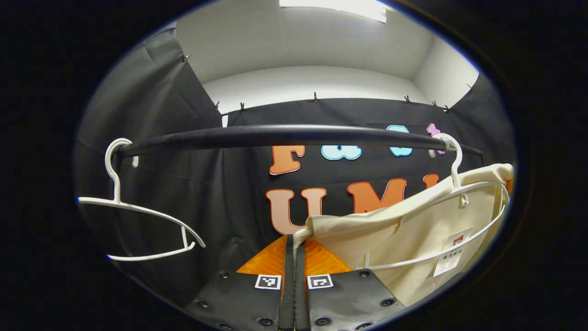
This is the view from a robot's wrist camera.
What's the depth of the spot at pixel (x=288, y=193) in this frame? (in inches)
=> 29.9 inches
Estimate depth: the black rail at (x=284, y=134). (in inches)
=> 4.1 inches
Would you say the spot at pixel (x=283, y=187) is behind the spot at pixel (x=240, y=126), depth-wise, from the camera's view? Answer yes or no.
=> yes
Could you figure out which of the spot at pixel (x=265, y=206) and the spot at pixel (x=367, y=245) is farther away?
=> the spot at pixel (x=265, y=206)
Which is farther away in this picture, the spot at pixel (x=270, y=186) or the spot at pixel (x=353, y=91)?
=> the spot at pixel (x=353, y=91)
